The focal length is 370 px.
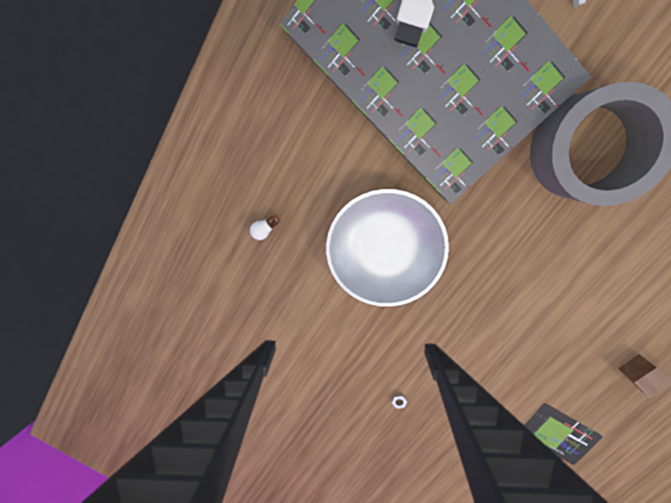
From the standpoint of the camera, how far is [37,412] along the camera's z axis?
1424mm

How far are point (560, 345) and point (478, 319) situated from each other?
3.88 inches

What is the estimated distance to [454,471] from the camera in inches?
18.96

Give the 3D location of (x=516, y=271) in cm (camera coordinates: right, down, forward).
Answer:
(20.0, 2.3, 40.4)

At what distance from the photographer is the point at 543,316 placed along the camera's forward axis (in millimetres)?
414

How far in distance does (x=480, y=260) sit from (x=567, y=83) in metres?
0.183

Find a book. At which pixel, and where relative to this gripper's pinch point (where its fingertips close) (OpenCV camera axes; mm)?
[442,80], offset (91, -202, 154)

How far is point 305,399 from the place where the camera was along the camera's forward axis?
47.4 cm

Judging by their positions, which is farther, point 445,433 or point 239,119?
point 445,433

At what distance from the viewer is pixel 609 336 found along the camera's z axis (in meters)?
0.413

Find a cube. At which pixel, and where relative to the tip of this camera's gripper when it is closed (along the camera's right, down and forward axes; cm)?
(645, 375), offset (32.6, 8.7, 21.5)

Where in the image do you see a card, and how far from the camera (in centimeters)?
(562,434), 45.1 centimeters

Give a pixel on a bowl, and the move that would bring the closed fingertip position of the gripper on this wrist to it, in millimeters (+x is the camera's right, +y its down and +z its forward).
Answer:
[387, 247], offset (51, -50, 228)

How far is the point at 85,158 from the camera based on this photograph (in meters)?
1.132

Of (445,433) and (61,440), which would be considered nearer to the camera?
(445,433)

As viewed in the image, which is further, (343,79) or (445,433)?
(445,433)

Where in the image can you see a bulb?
(263, 227)

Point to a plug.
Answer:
(413, 21)

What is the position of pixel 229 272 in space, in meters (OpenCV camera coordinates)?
(-0.127, 0.026, 0.437)

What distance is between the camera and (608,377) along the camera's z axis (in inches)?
16.78

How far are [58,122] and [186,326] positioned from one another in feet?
3.415

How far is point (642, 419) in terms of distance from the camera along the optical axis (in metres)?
0.436

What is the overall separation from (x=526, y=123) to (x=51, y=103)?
131.9cm
